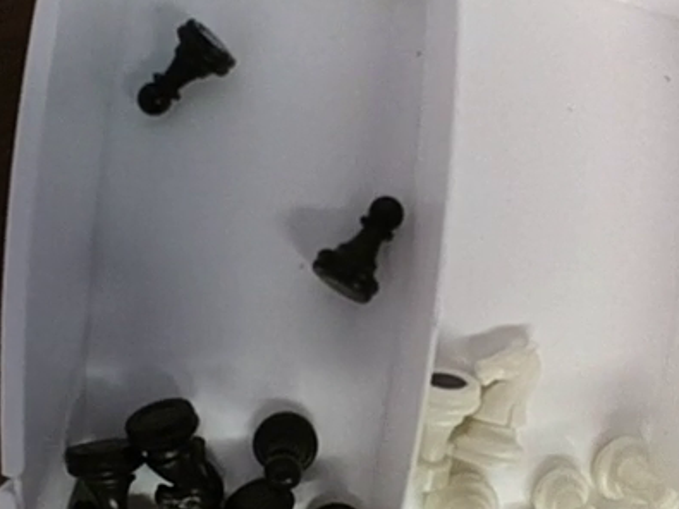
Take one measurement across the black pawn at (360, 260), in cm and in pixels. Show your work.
Actual size ≈ 2.3 cm
Endpoints: (333, 288), (403, 217)
Apparent size = √((403 - 333)² + (288 - 217)²) = 100 px
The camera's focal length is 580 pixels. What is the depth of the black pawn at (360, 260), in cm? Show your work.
Depth = focal length × actual size / apparent size = 580 × 2.3 / 100 = 13.3 cm
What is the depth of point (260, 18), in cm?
13.5
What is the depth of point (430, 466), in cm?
12.5
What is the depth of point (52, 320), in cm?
11.8
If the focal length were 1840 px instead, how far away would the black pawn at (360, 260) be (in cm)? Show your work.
Depth = focal length × actual size / apparent size = 1840 × 2.3 / 100 = 42.3 cm
